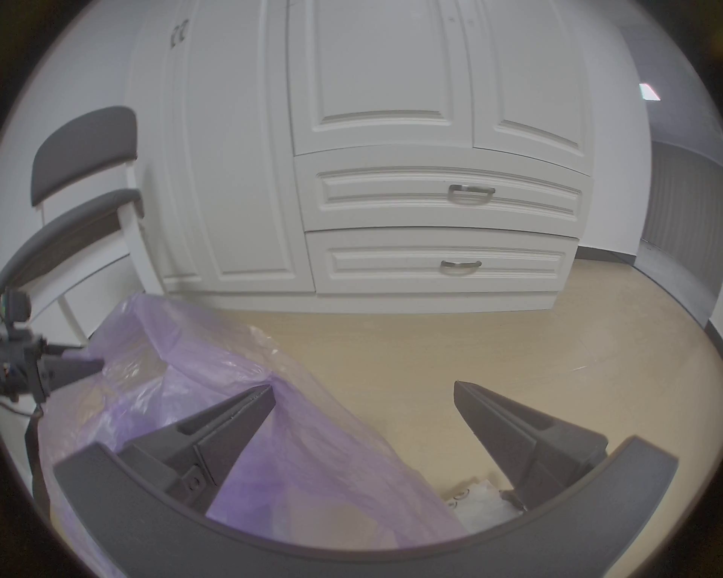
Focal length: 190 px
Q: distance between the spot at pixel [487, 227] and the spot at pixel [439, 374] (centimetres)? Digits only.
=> 35.8
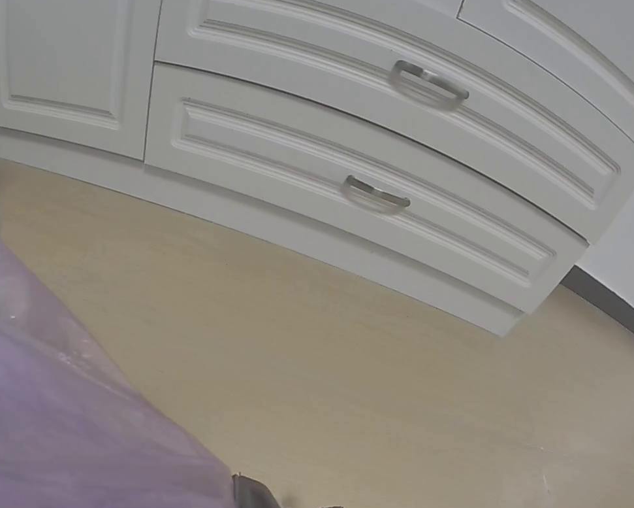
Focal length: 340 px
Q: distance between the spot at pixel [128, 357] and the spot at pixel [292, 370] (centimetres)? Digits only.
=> 20.4
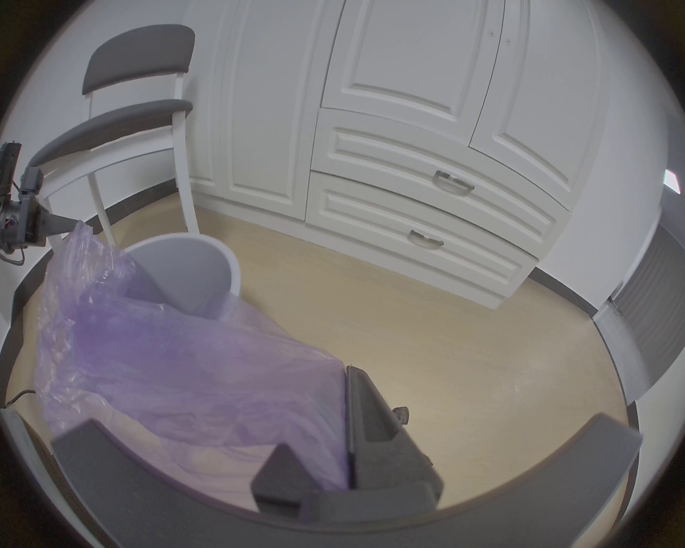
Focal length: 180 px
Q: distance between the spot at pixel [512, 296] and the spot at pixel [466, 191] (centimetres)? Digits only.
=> 67.1
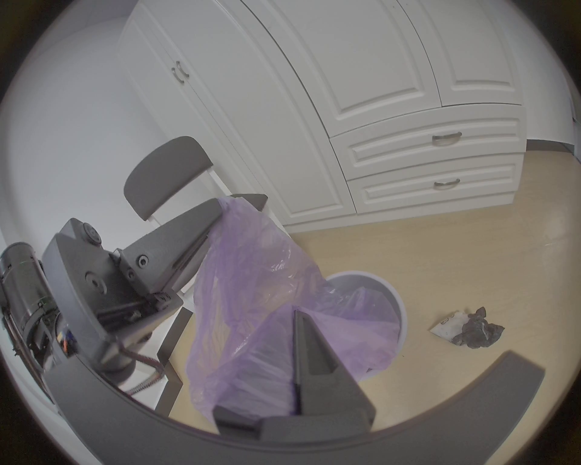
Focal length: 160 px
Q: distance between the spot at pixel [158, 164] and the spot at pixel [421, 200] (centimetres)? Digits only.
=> 108.8
